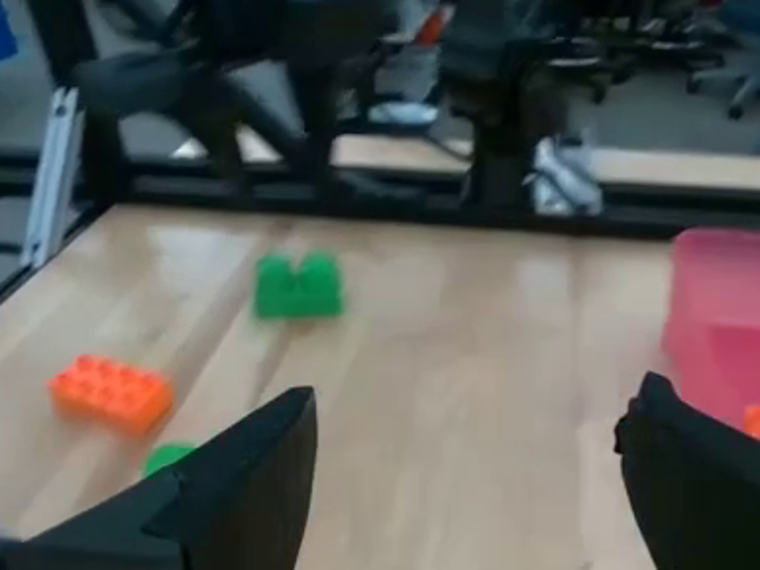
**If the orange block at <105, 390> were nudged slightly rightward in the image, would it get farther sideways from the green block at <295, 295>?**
no

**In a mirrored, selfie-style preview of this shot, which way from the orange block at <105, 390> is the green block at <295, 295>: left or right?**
left

